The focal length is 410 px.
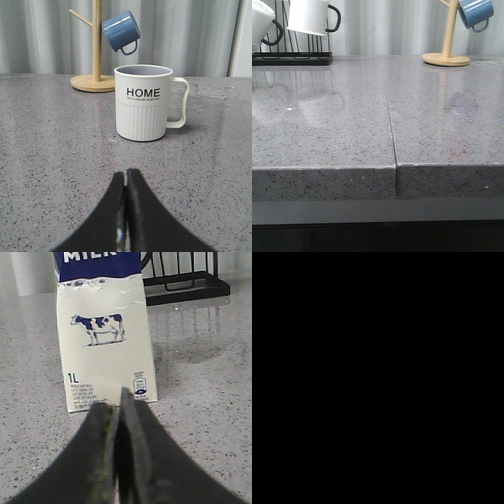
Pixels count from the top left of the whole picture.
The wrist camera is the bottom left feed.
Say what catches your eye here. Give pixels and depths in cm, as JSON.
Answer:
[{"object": "milk carton", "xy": [97, 286], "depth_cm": 28.9}]

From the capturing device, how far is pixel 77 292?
0.948 ft

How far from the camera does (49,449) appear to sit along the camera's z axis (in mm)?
299

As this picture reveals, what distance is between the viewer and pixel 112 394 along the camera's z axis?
33.2cm

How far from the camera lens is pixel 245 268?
2.560 ft

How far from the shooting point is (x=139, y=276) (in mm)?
293

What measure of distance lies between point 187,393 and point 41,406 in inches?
4.90

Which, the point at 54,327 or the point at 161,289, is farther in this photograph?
the point at 161,289

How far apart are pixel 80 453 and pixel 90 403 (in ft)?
0.820

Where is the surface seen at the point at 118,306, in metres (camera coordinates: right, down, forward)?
(-0.005, -0.052, 0.298)

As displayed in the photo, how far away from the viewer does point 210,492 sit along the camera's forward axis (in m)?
0.070

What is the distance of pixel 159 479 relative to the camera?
0.075m

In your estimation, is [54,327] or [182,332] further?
[54,327]

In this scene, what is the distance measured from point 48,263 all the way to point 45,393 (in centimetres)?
44.1

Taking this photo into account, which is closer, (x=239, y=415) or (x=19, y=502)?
(x=19, y=502)

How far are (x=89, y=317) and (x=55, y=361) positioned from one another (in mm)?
160

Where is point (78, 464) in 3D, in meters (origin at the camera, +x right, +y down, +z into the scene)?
(-0.009, 0.016, 0.081)

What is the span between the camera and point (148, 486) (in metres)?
0.073
